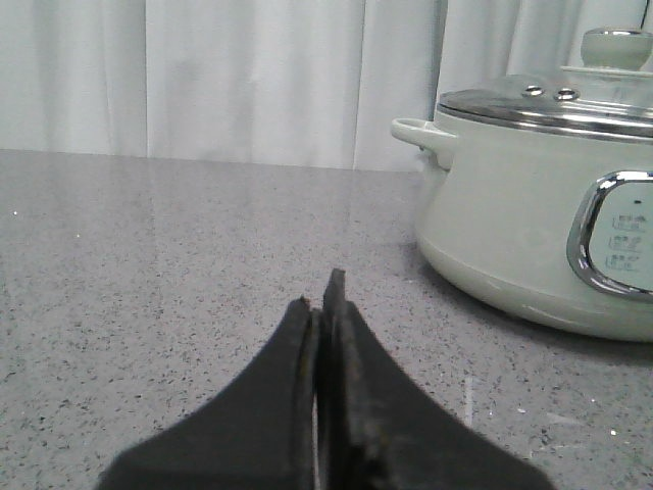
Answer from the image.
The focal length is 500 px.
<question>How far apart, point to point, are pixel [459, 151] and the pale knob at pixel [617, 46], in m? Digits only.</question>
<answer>0.133</answer>
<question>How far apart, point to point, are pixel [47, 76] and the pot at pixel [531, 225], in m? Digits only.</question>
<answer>0.705</answer>
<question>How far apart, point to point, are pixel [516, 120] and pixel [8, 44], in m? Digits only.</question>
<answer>0.717</answer>
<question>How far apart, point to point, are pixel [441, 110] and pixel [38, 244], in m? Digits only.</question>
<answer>0.350</answer>
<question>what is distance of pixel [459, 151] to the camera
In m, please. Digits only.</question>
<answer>0.341</answer>
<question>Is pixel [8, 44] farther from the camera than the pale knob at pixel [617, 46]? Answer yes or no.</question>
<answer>Yes</answer>
